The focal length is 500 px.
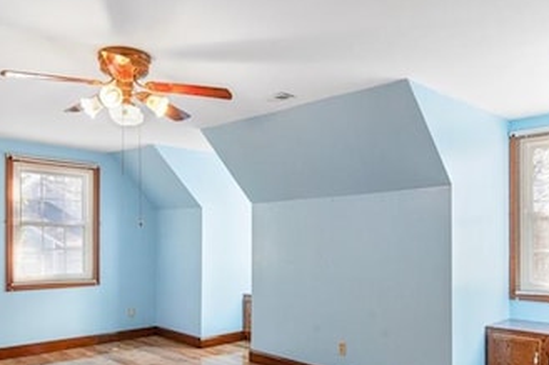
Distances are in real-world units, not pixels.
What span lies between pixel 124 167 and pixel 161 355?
241 cm

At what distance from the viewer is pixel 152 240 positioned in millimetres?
6630

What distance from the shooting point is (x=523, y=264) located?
173 inches

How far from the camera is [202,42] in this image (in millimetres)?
2784

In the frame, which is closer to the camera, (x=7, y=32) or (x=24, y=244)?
(x=7, y=32)

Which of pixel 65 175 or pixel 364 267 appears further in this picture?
pixel 65 175

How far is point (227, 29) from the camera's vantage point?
8.62 feet

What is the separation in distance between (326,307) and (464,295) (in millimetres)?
1239

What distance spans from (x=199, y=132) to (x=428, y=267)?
253cm

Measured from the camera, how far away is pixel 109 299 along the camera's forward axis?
19.9ft

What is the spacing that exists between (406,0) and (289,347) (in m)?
3.50

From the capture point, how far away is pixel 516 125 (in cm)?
450

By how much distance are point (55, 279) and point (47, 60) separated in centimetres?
343

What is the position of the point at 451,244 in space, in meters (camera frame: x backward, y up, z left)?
(-3.79, -0.48, -1.32)

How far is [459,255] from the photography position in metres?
3.85

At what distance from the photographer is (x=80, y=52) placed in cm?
288

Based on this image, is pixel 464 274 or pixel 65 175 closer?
pixel 464 274

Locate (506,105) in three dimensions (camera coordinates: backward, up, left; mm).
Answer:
(-4075, 574, -1794)

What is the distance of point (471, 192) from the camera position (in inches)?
160

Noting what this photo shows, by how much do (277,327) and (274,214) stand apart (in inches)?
45.7

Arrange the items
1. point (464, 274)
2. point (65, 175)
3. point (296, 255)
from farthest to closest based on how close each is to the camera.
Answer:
point (65, 175)
point (296, 255)
point (464, 274)

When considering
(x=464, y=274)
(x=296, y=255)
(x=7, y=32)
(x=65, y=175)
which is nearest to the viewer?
(x=7, y=32)

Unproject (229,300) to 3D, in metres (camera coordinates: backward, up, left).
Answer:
(-6.18, -1.51, 0.57)
